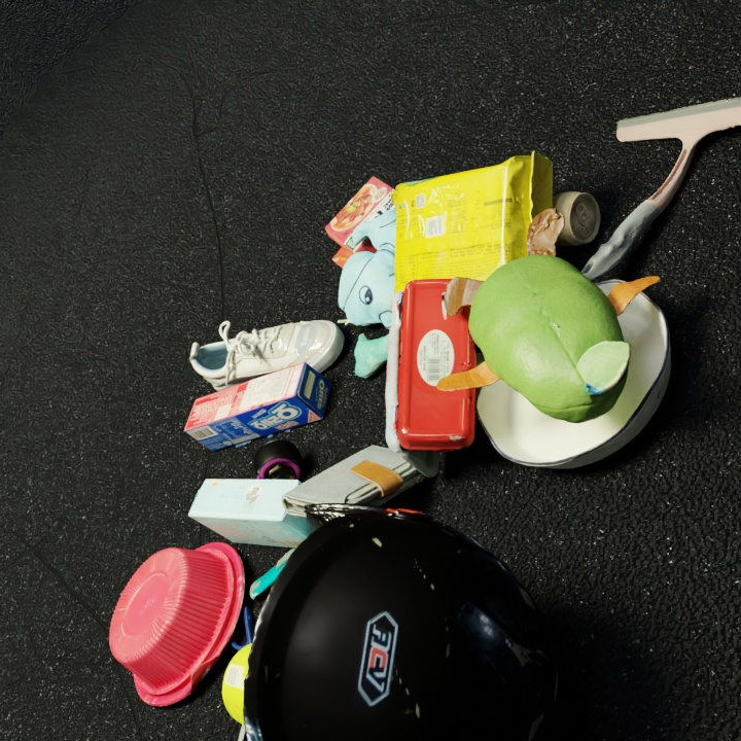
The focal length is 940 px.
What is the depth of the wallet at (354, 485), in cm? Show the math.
Edges: (289, 514), (403, 452)
Real size across the line of sight ≈ 13.3 cm
Apparent size = √((403 − 289)² + (514 − 452)²) = 130 px
Distance from the camera = focal length × real size ÷ apparent size = 940 × 13.3 ÷ 130 = 96.2 cm
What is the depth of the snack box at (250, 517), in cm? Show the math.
Edges: (188, 516), (305, 518)
Real size across the line of sight ≈ 13.2 cm
Apparent size = √((305 − 188)² + (518 − 516)²) = 117 px
Distance from the camera = focal length × real size ÷ apparent size = 940 × 13.2 ÷ 117 = 106.1 cm
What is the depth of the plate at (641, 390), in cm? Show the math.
Edges: (491, 443), (669, 337)
Real size across the line of sight ≈ 19.8 cm
Apparent size = √((669 − 491)² + (443 − 337)²) = 207 px
Distance from the camera = focal length × real size ÷ apparent size = 940 × 19.8 ÷ 207 = 89.9 cm
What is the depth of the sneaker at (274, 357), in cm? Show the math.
Edges: (189, 360), (343, 333)
Real size across the line of sight ≈ 20.7 cm
Apparent size = √((343 − 189)² + (360 − 333)²) = 156 px
Distance from the camera = focal length × real size ÷ apparent size = 940 × 20.7 ÷ 156 = 124.7 cm
